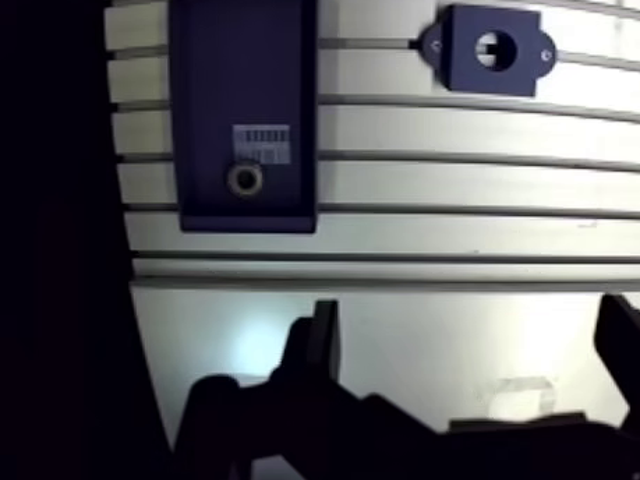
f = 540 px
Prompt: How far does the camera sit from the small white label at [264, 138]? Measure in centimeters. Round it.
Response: About 46 centimeters.

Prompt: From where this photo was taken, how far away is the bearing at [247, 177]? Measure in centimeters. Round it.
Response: Roughly 47 centimeters from the viewpoint.

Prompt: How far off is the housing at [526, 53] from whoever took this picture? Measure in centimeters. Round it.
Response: 41 centimeters, roughly.

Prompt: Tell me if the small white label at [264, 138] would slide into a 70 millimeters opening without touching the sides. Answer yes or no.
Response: yes

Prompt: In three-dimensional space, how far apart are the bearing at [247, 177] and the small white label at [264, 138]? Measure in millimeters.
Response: Looks like 39 millimeters.

